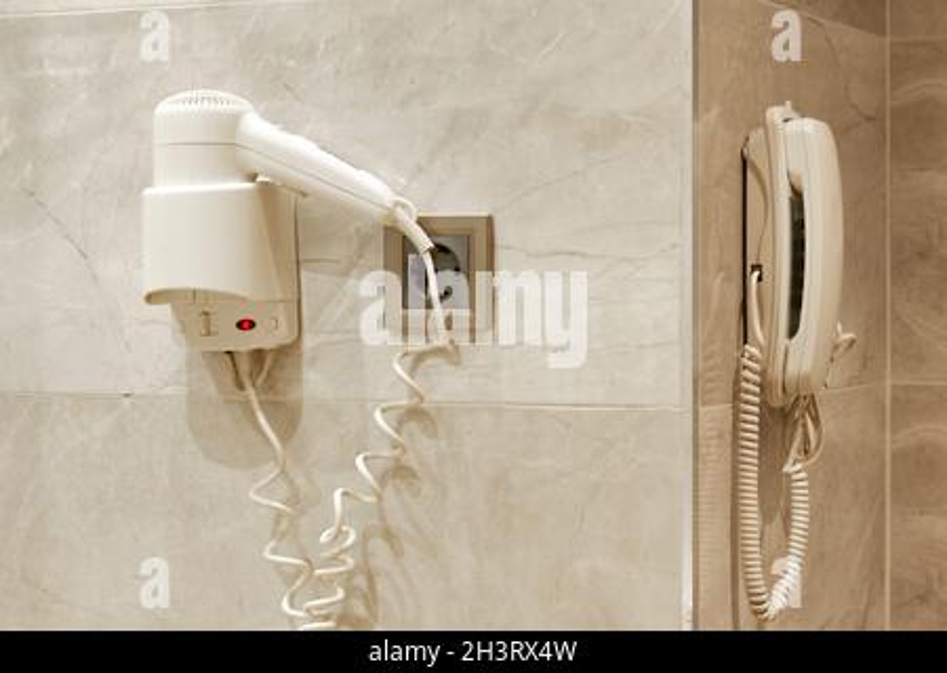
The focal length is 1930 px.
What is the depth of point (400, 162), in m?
1.286
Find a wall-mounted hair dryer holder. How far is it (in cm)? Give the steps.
Location: (224, 263)
Edge pixels: (177, 186), (274, 348)
Apparent size = sqrt((274 - 177)^2 + (348 - 186)^2) = 189 px
True size ≈ 12.4 cm
Distance from the camera = focal length * true size / apparent size = 1930 * 12.4 / 189 = 126.6 cm
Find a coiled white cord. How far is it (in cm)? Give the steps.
Location: (371, 495)
Edge pixels: (291, 617), (413, 209)
Apparent size = sqrt((413 - 291)^2 + (617 - 209)^2) = 426 px
True size ≈ 28.9 cm
Distance from the camera = focal length * true size / apparent size = 1930 * 28.9 / 426 = 130.9 cm
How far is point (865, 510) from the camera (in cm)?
155.1
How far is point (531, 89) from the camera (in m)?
1.267
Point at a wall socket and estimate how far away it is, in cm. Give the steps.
Location: (453, 274)
Edge pixels: (403, 335), (482, 215)
Apparent size = sqrt((482 - 403)^2 + (335 - 215)^2) = 144 px
True size ≈ 9.6 cm
Distance from the camera = focal length * true size / apparent size = 1930 * 9.6 / 144 = 128.7 cm
